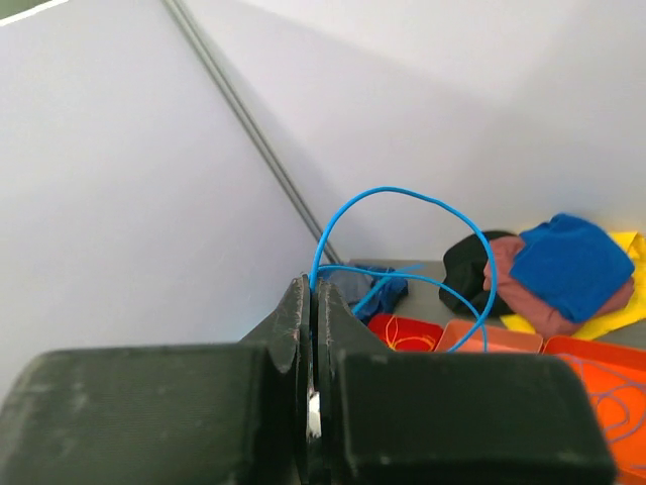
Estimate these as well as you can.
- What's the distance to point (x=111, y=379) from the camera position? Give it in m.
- That's 0.033 meters.
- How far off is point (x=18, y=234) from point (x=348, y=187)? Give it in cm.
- Close to 72.6 centimeters.
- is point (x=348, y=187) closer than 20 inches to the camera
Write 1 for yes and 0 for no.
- 0
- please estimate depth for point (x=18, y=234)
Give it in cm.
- The depth is 72.0 centimeters.
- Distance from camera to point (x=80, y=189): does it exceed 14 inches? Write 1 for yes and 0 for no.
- 1
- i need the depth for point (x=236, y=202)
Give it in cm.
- Maybe 105.7 centimeters.
